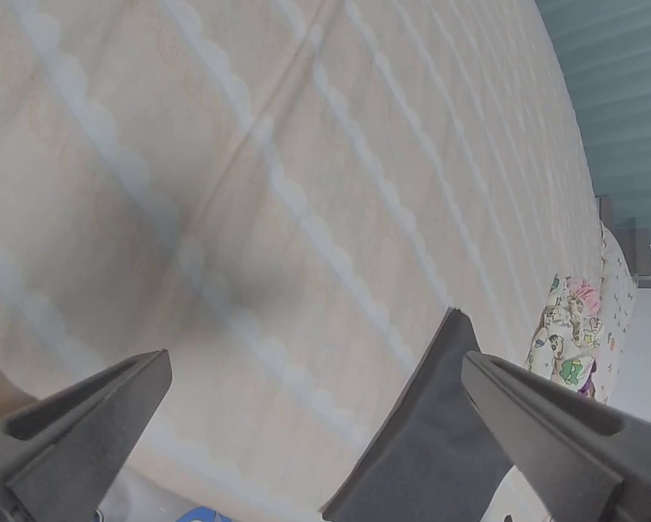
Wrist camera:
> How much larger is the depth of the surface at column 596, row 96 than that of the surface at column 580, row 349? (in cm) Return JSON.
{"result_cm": 58.6}
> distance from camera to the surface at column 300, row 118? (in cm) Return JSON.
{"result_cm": 19.5}
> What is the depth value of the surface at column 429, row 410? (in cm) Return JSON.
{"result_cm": 27.7}
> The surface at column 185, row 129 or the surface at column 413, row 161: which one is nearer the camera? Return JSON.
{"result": "surface at column 185, row 129"}
